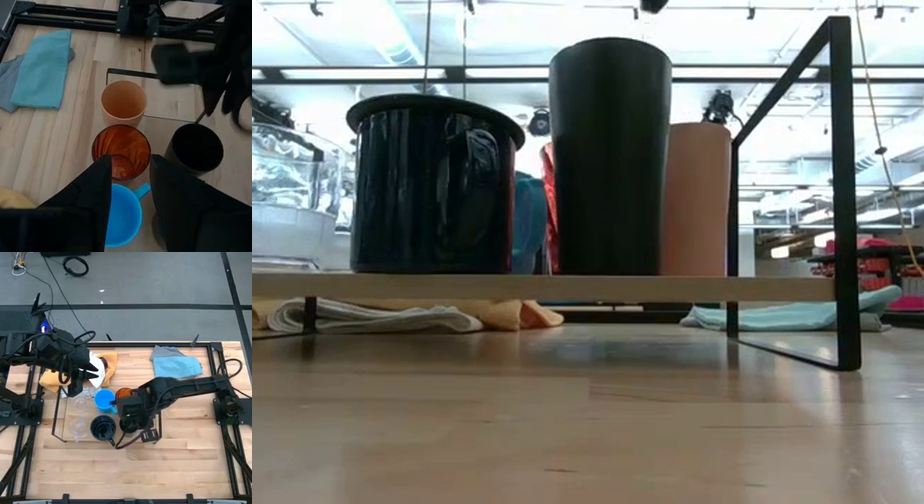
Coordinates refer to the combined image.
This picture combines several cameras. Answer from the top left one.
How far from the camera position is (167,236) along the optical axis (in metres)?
0.08

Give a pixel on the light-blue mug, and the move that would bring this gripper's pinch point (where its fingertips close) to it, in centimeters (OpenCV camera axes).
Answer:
(122,214), offset (-1.0, 11.7, 24.0)

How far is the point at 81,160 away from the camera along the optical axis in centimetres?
49.3

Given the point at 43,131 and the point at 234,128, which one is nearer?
the point at 43,131

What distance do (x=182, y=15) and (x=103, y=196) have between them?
799 mm

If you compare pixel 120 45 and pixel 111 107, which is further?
pixel 120 45

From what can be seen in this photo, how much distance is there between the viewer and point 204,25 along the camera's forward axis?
65.0cm

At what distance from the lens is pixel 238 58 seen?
0.22 meters

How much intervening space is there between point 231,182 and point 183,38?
0.44m

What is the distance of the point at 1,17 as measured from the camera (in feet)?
6.32

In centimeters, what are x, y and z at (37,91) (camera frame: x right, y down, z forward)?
(-21.9, -8.6, 54.8)

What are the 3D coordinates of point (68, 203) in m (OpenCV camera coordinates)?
(-0.016, 0.021, 0.060)

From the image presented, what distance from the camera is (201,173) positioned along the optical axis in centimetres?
34.1

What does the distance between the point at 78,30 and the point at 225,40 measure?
0.56 metres

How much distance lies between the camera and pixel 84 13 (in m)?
0.70

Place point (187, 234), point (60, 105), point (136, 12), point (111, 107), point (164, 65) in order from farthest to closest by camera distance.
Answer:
point (136, 12)
point (60, 105)
point (111, 107)
point (164, 65)
point (187, 234)

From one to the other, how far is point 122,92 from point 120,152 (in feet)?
0.35

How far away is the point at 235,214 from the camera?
4.8 centimetres
